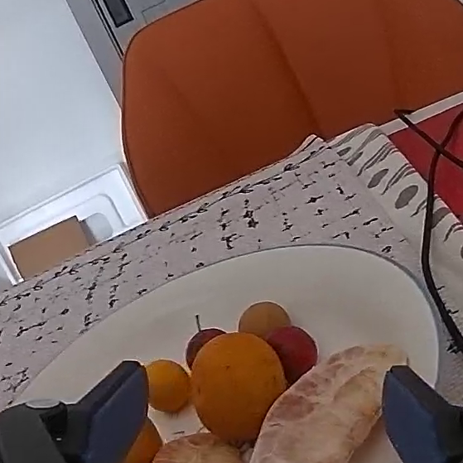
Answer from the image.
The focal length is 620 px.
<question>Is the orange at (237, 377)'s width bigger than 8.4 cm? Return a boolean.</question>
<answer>False</answer>
